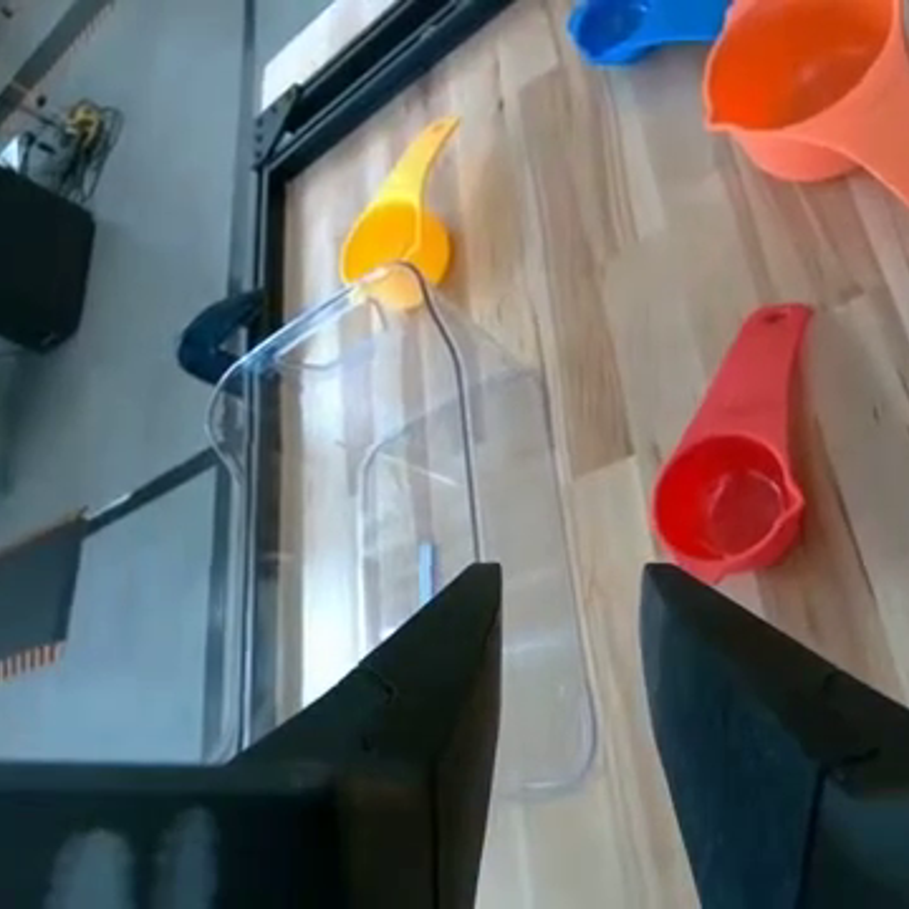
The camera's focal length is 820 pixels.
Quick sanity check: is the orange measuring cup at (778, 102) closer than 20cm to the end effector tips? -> Nope
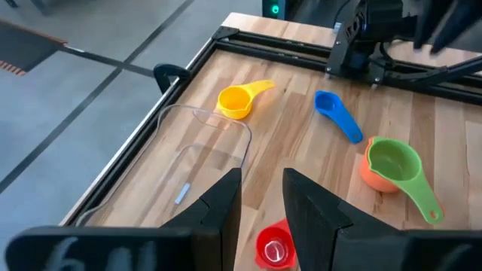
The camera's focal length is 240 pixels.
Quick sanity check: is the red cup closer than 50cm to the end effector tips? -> Yep
